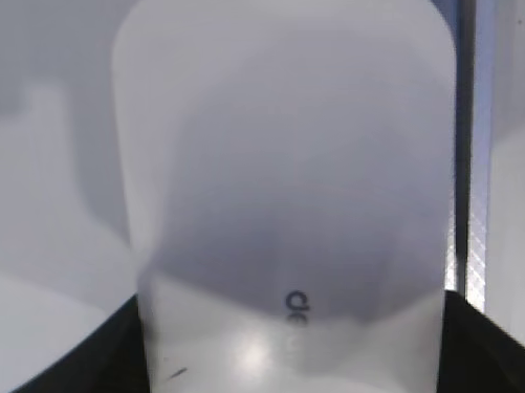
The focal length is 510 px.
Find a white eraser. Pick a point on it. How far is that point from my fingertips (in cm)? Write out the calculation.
Where the fingertips would meet: at (295, 320), depth: about 12.1 cm
White eraser: at (287, 190), depth: about 9.4 cm
Forward = object depth - fingertip depth = 9.4 - 12.1 = -2.7 cm
Right of the fingertips: about -0.1 cm
Down from the fingertips: about -3.0 cm
Straight-line distance = sqrt(forward^2 + right^2 + down^2) = sqrt((-2.7)^2 + (-0.1)^2 + (-3.0)^2) = 4.0 cm
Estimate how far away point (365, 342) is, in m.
0.104
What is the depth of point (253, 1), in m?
0.087
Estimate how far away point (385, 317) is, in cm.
10.3
